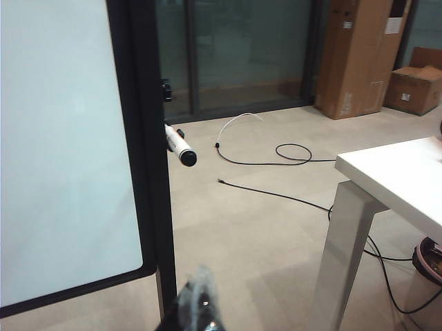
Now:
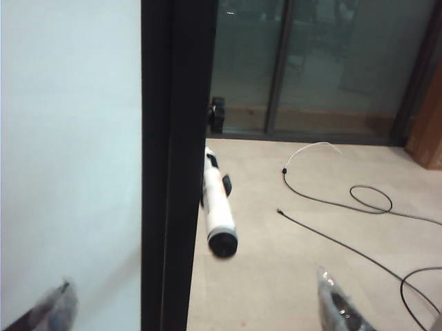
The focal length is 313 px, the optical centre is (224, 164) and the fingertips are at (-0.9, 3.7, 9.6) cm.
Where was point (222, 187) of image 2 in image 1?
[178, 134]
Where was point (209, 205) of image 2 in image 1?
[174, 143]
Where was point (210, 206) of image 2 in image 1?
[175, 143]
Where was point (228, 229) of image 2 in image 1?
[190, 149]
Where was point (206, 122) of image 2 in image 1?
[164, 92]
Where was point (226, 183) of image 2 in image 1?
[179, 133]
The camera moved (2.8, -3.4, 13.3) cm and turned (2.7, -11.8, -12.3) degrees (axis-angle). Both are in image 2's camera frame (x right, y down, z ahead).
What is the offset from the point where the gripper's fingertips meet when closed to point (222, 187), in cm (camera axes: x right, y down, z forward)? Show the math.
Match in image 1: (178, 134)
Lens distortion: small
Without the rotation = (178, 134) rotated by (-2.7, 11.8, 12.3) degrees = (248, 147)
Parallax in y = 147 − 187 = -40 px
Pixels from centre = 147 − 164 = -17 px
Depth = (focal length × move down − pixels from centre × move ahead) / parallax = (313 × (-3.4) − (-17) × 13.3) / (-40) = (-1064.2 − (-226.1)) / (-40) = -838.1 / (-40) = 21.0 cm
Right of the camera = (x − centre x) × depth / focal length = (222 − 224) × 21.0 / 313 = -0.1 cm
Down from the camera = (y − centre y) × depth / focal length = (187 − 164) × 21.0 / 313 = 1.5 cm
Offset = (right, down, depth) − fingertips = (-0.1, 1.5, 21.0) − (-0.9, 3.7, 9.6) = (0.8, -2.2, 11.4) cm
Between the fingers? no
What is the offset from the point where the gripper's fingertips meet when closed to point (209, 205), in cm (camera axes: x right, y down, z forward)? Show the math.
Match in image 1: (174, 143)
Lens distortion: small
Without the rotation = (174, 143) rotated by (-2.7, 11.8, 12.3) degrees = (242, 155)
Parallax in y = 155 − 205 = -50 px
Pixels from centre = 155 − 164 = -9 px
Depth = (focal length × move down − pixels from centre × move ahead) / parallax = (313 × (-3.4) − (-9) × 13.3) / (-50) = (-1064.2 − (-119.7)) / (-50) = -944.5 / (-50) = 18.9 cm
Right of the camera = (x − centre x) × depth / focal length = (209 − 224) × 18.9 / 313 = -0.9 cm
Down from the camera = (y − centre y) × depth / focal length = (205 − 164) × 18.9 / 313 = 2.5 cm
Offset = (right, down, depth) − fingertips = (-0.9, 2.5, 18.9) − (-0.9, 3.7, 9.6) = (0.0, -1.2, 9.3) cm
Between the fingers? no
